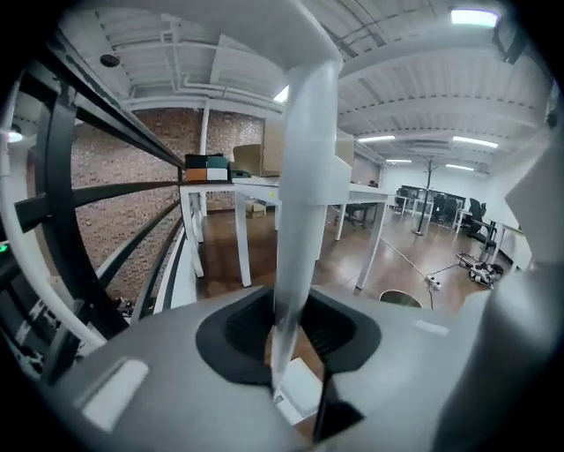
Determine the distance from the surface at (x=204, y=109) to the surface at (x=204, y=137). Answer in m. A rough figure will do. Reply in plain English.
It's about 0.6 m.
How much distance separates the camera from the surface at (x=204, y=137) in m? A rough figure will do. Reply in plain English.
Somewhere near 2.0 m.
Can you tell me which is farther away, the surface at (x=204, y=109) or the surface at (x=255, y=121)? Reply in plain English.
The surface at (x=255, y=121).
Does the surface at (x=223, y=124) sit beyond the 5.4 m mark from the camera? Reply YES or NO.
NO
Tell me the distance from the camera to the surface at (x=273, y=280). Answer in m. A rough figure will do. Reply in plain English.
Around 1.1 m.
Say whether the surface at (x=189, y=125) is located less than 0.9 m from the camera that shot this. Reply YES or NO.
NO
Can you tell how far the surface at (x=189, y=123) is from the camera in m? A rough figure will do. Reply in plain English.
That's 1.8 m.
What is the true 3D distance from the surface at (x=273, y=280) to the surface at (x=189, y=123) in m? A rough figure will do. Reply in plain English.
3.0 m
